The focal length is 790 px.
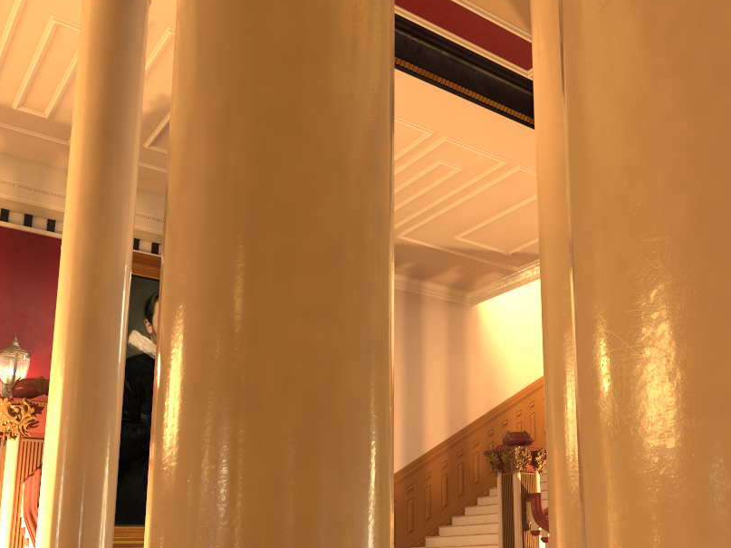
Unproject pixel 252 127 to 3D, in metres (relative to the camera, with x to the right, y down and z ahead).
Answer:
(-0.16, -0.20, 1.15)

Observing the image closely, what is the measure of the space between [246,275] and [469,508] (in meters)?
11.0

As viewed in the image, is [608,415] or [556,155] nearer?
[608,415]

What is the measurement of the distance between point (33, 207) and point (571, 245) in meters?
9.23

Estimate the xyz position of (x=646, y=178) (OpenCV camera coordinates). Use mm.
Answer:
(162, -55, 458)

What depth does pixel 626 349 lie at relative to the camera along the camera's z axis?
1.46 ft

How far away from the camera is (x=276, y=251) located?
1089mm

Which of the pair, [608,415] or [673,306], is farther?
[608,415]

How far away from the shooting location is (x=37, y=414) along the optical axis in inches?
198

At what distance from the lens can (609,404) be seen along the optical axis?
0.45 meters

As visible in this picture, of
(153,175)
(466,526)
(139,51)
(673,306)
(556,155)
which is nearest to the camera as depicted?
(673,306)

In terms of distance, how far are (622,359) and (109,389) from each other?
3954 millimetres

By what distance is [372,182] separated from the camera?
1.20 m

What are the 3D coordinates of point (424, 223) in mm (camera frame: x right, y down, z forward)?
(747, -628, 10187)

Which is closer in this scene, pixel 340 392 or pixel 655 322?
pixel 655 322

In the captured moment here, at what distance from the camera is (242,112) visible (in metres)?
1.16

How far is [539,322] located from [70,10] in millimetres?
9063

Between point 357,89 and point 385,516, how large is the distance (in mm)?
626

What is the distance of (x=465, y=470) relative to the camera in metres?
11.7

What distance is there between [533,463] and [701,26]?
23.7 ft

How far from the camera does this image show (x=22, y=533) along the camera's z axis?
4.72 meters

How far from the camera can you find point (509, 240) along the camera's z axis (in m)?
10.7

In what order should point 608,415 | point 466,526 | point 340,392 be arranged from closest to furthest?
point 608,415 → point 340,392 → point 466,526
